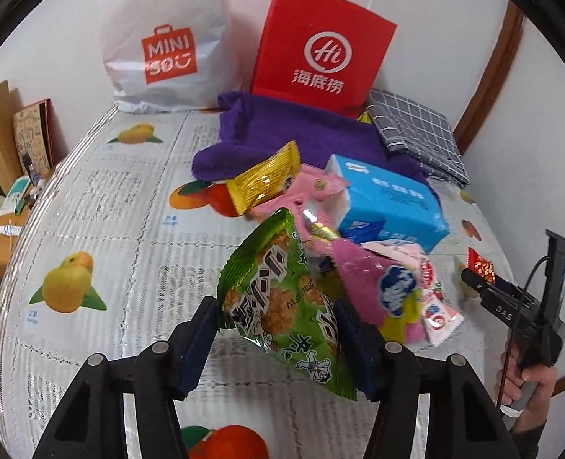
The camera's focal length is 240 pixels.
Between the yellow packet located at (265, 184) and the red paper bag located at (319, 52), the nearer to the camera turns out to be the yellow packet.
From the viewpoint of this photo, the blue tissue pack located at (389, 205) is 22.1 cm away.
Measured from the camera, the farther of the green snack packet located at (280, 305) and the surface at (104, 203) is the surface at (104, 203).
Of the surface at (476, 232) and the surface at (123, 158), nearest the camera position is the surface at (123, 158).
